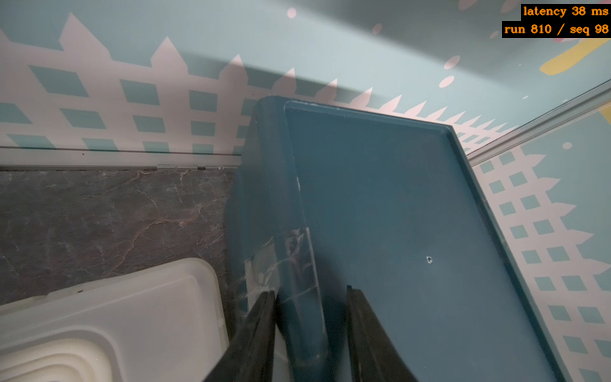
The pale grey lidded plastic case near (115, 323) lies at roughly 13 centimeters from the camera.
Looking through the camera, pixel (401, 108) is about 37 centimeters away.
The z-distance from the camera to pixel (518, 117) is 50 centimeters.
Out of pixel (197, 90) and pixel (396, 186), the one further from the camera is pixel (197, 90).
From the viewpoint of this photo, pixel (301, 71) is 26 centimeters away.
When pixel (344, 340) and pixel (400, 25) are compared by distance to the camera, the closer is pixel (344, 340).
